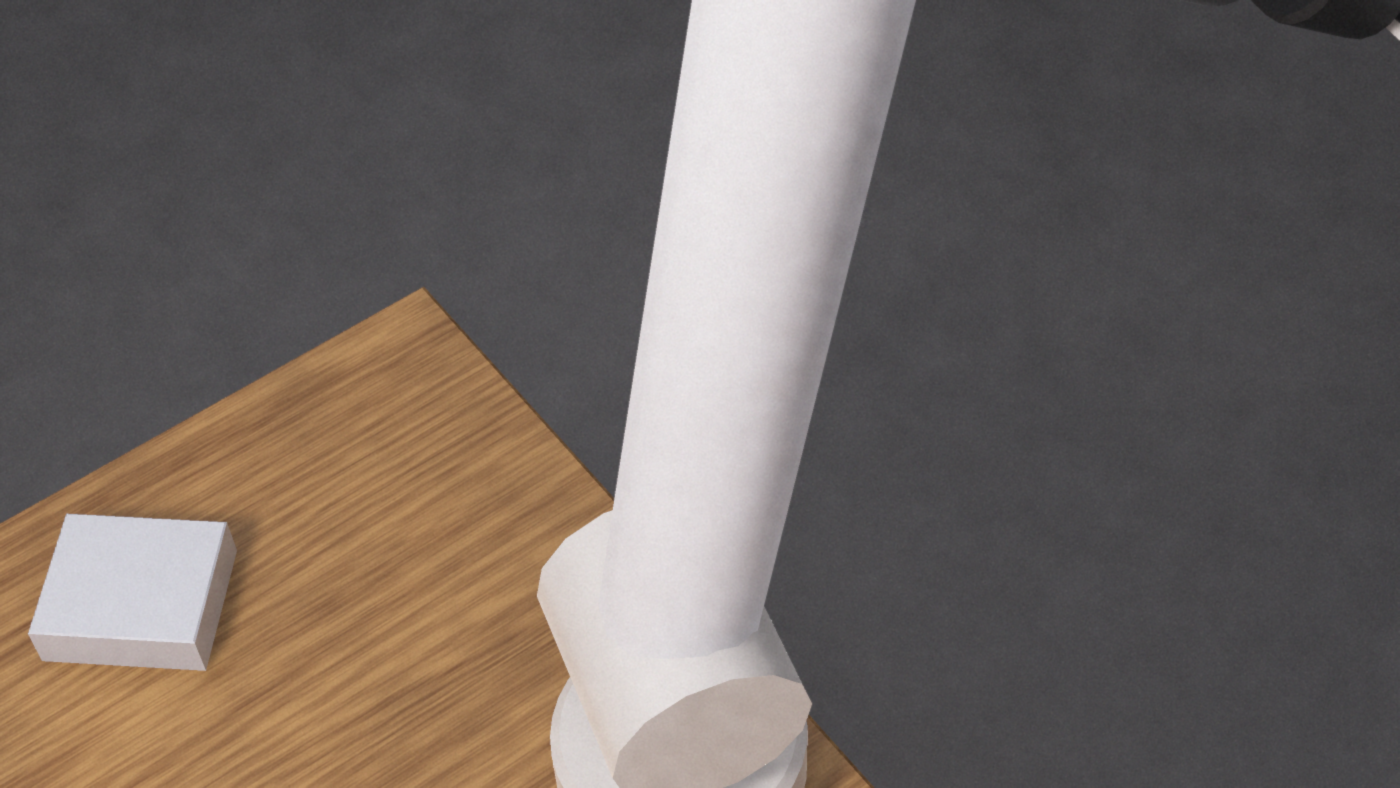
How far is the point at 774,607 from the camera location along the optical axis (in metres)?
1.759

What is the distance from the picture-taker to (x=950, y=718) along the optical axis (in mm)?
1692

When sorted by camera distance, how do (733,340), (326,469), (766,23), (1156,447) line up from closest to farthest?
1. (766,23)
2. (733,340)
3. (326,469)
4. (1156,447)

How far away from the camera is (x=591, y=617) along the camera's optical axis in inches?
31.64

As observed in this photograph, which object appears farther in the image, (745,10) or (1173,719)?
(1173,719)

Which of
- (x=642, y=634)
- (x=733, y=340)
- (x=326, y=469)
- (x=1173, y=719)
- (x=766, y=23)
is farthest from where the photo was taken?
(x=1173, y=719)

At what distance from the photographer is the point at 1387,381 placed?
1877mm

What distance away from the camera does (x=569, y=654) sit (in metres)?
0.817

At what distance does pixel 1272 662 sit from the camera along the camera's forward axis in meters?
1.713

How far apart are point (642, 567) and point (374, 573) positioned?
0.246m

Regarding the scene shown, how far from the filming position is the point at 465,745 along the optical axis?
91.0 cm

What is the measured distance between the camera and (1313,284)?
1.946 m

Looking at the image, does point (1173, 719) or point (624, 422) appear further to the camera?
point (624, 422)

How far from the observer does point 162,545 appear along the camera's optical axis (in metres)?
0.948

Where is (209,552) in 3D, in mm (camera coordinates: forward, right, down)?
(945, -210, 68)

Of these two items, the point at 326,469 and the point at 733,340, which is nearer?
the point at 733,340

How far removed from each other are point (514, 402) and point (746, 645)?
0.876 feet

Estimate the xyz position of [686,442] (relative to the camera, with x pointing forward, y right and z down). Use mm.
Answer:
(696, -4, 15)

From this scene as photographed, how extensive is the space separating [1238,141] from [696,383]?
1487 millimetres

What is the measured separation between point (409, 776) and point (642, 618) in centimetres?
18.3

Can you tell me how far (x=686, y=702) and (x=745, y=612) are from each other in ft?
0.125

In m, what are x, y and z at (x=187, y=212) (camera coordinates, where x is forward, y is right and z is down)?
(2.046, -0.475, -0.168)

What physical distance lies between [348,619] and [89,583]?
0.110m
